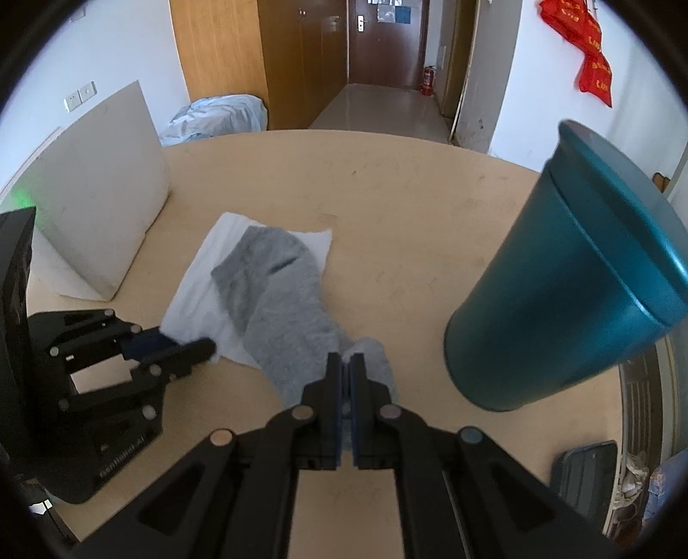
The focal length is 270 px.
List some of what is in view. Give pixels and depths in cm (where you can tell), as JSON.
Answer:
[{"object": "tall teal cylindrical container", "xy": [572, 293]}, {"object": "white foam block", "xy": [99, 198]}, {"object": "round wooden table", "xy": [387, 215], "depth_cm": 22.2}, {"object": "white cloth", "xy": [202, 284], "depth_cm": 18.2}, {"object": "grey sock", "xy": [284, 310], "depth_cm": 15.5}]

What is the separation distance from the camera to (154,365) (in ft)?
0.380

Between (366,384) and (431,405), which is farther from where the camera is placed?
(431,405)

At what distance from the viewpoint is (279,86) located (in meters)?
1.226

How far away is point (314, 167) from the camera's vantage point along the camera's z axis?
0.267 meters

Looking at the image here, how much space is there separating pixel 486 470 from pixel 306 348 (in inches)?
4.21

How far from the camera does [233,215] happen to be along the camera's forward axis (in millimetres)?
219

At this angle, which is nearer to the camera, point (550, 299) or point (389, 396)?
point (550, 299)

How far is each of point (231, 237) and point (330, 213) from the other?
0.089 meters

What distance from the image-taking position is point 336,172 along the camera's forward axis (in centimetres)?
26.0

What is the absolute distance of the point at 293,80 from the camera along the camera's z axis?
137.4cm

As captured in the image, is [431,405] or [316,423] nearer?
[316,423]

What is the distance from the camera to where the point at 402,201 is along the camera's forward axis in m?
0.233

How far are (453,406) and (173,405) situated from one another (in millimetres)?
178

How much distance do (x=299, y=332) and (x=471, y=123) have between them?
72.94 inches

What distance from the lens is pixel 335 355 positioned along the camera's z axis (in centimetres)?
11.1

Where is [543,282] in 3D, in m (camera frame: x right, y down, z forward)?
(0.064, -0.003, 0.067)

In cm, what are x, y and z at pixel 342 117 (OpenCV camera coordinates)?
(-3.1, -160.5, 204.8)
